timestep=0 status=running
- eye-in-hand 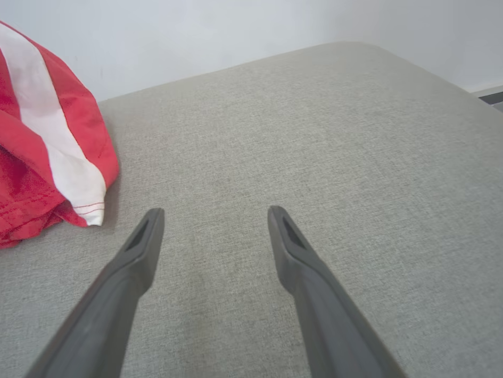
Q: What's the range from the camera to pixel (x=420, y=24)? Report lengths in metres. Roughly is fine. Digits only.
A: 0.60
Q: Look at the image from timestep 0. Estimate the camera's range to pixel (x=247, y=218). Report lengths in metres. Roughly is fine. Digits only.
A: 0.19
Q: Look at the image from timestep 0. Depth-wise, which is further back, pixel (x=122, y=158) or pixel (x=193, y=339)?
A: pixel (x=122, y=158)
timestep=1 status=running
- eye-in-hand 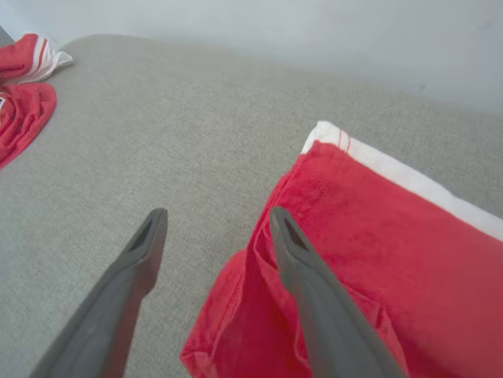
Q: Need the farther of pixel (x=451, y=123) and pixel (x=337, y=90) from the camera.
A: pixel (x=337, y=90)
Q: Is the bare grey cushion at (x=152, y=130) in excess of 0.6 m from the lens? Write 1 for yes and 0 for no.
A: 0
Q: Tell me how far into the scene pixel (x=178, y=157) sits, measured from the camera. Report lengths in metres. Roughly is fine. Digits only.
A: 0.23
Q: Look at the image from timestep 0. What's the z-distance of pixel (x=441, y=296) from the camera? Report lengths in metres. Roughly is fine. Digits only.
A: 0.15
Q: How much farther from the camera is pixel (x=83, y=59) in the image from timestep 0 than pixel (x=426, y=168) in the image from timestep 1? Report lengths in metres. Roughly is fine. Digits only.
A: 0.28
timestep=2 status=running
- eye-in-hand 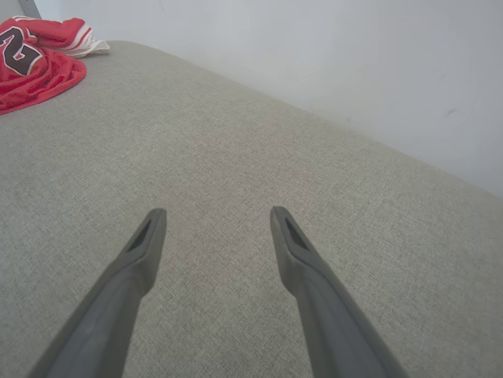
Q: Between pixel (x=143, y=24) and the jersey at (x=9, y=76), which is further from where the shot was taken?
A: pixel (x=143, y=24)
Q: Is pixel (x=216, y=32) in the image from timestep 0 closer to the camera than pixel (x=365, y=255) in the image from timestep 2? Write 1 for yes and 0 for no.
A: 0
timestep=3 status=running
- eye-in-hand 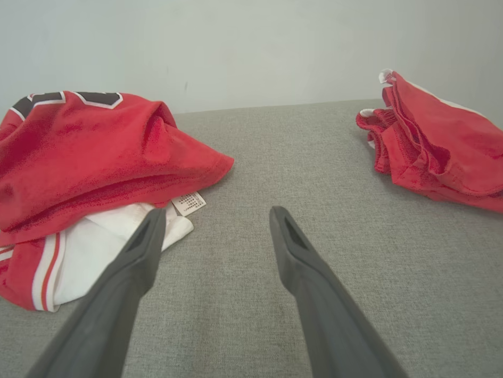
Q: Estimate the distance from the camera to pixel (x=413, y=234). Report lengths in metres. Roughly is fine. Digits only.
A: 0.21
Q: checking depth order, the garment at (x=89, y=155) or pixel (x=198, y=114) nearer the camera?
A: garment at (x=89, y=155)
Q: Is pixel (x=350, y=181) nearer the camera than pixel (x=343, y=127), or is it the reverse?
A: pixel (x=350, y=181)
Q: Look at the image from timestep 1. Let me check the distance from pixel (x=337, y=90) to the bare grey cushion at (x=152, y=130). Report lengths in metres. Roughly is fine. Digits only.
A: 0.19
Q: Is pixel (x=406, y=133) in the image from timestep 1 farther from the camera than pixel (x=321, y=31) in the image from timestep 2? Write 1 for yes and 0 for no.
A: 0
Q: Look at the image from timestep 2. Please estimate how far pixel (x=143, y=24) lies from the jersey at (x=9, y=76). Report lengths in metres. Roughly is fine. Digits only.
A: 0.42
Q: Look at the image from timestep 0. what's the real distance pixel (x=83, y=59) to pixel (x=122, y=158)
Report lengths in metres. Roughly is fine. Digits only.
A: 0.38
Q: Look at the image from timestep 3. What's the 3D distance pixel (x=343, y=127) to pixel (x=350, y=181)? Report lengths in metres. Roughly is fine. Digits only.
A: 0.12
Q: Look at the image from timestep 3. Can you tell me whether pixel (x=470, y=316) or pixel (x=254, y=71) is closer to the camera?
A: pixel (x=470, y=316)
